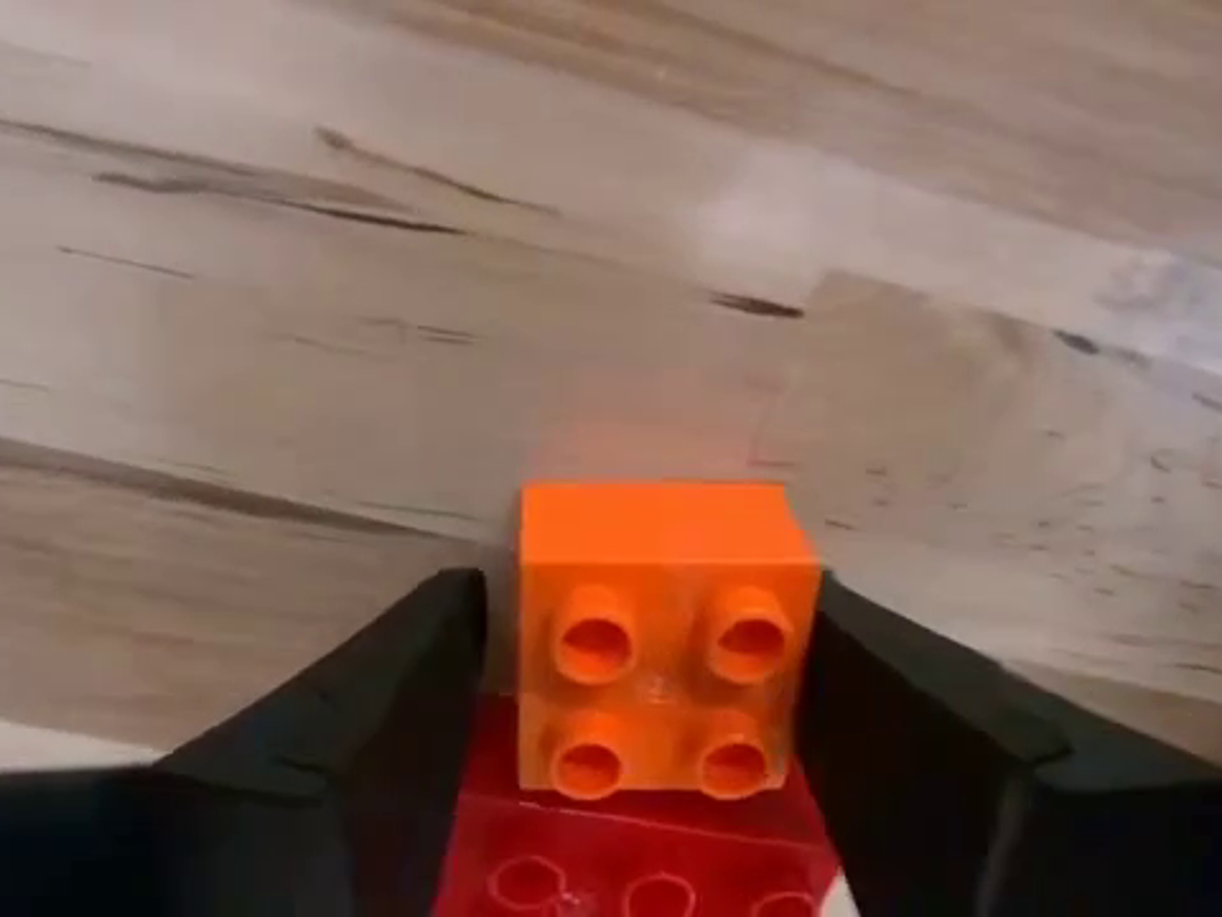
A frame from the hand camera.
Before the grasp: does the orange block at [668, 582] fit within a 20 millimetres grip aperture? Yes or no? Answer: No
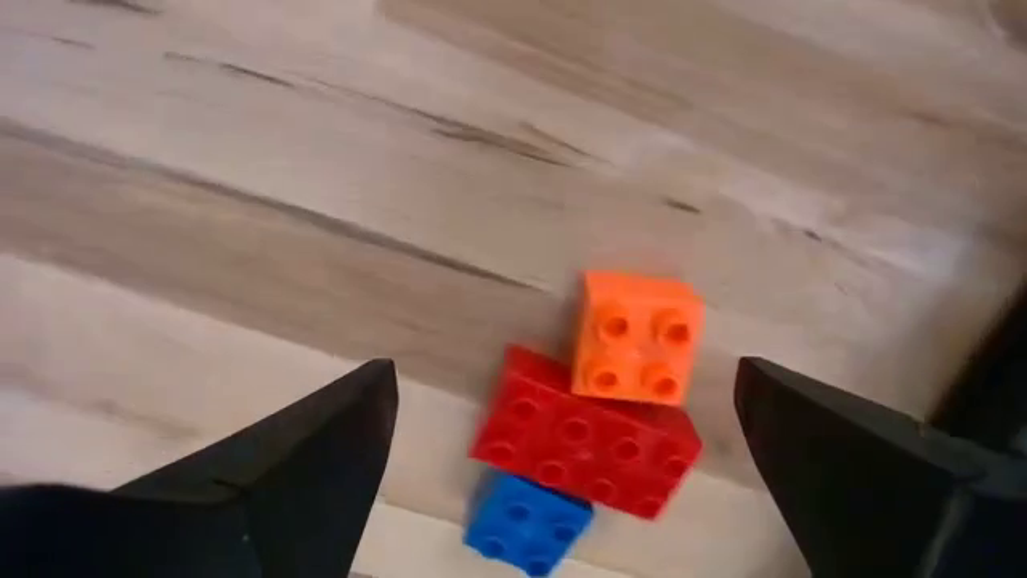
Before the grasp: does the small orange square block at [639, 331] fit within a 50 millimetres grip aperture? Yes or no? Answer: Yes
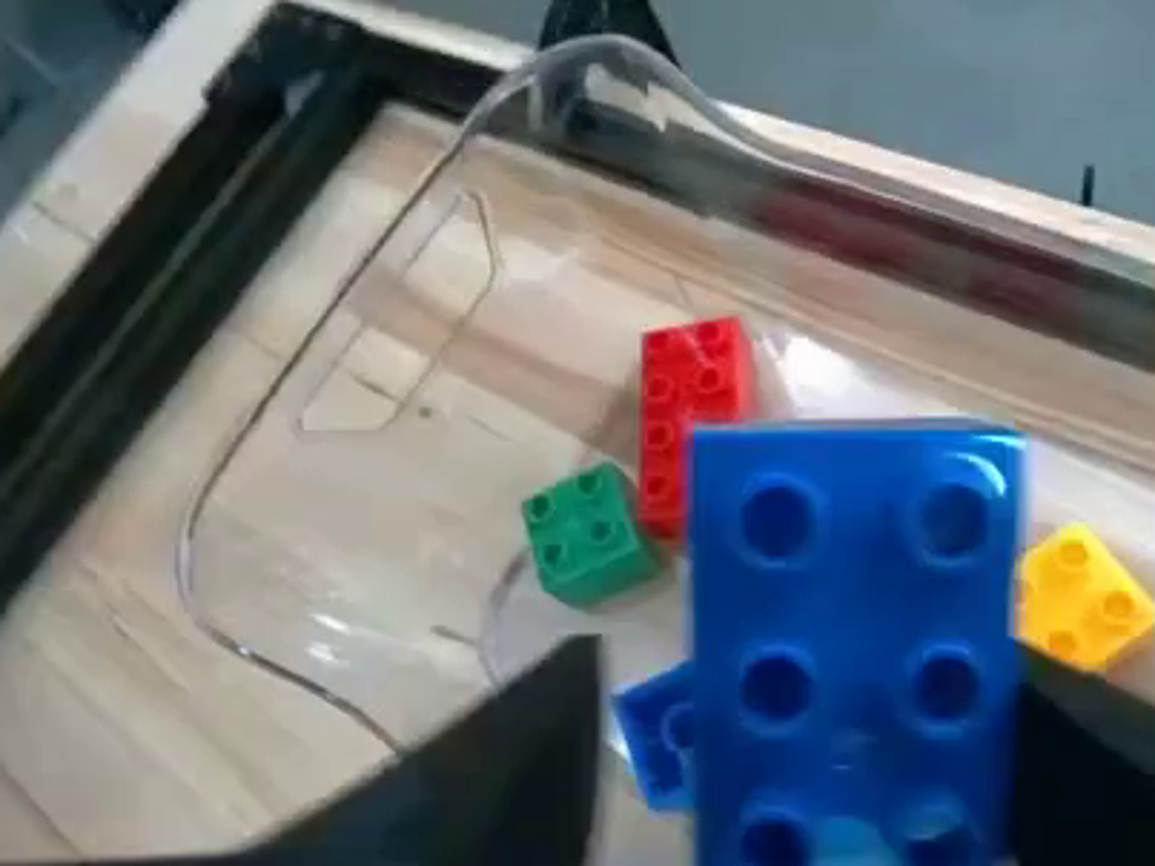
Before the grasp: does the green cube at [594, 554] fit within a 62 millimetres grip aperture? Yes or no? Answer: Yes
